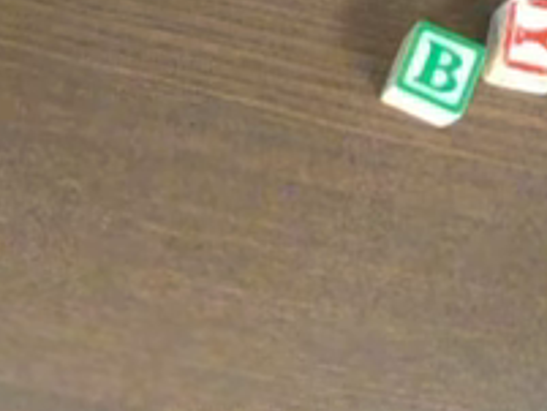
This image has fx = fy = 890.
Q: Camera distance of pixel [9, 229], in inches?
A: 14.6 in
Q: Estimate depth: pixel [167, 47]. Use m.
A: 0.376 m
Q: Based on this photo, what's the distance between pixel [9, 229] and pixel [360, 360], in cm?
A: 15.5 cm
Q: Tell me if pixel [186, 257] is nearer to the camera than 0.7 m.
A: Yes
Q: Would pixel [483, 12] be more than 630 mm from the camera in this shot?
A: No
